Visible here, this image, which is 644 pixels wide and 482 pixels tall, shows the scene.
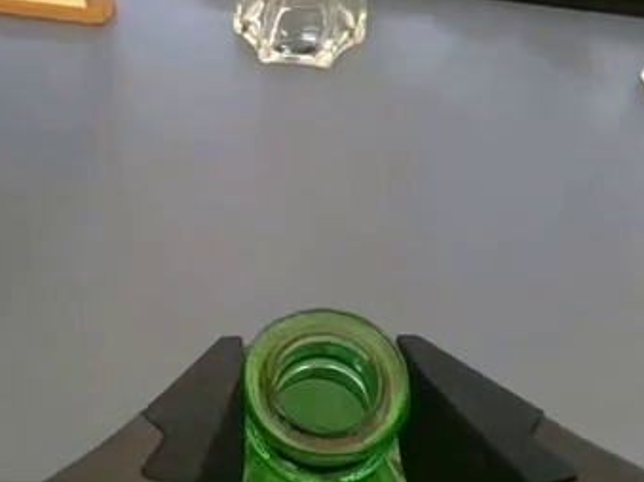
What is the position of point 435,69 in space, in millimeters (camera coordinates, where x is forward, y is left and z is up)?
(309, -55, 84)

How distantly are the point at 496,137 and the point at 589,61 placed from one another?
0.300 feet

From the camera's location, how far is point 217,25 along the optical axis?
31.8 cm

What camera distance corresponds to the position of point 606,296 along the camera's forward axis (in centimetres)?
22.1

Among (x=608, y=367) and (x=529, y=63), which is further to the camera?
(x=529, y=63)

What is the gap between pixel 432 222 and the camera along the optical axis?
23.6cm

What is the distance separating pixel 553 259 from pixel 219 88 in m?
0.159

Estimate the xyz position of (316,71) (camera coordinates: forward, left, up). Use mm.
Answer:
(298, 3, 81)

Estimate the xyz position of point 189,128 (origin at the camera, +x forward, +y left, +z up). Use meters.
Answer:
(0.259, 0.057, 0.048)

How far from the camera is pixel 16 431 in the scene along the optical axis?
0.530 feet

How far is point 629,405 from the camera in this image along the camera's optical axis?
0.632 ft

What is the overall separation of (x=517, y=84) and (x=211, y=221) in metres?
0.171

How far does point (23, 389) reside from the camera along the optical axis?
0.558 ft

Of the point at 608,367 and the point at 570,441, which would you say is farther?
the point at 608,367

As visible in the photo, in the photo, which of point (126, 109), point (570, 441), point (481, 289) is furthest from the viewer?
point (126, 109)

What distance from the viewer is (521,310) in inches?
8.36

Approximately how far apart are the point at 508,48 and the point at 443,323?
186 millimetres

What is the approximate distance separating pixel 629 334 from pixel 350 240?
97 mm

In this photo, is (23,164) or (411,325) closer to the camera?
(411,325)

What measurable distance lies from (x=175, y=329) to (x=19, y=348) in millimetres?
48

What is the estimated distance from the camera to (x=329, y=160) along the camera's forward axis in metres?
0.254

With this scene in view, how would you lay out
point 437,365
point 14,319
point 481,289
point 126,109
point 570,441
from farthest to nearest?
point 126,109, point 481,289, point 14,319, point 437,365, point 570,441

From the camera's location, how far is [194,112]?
266 mm
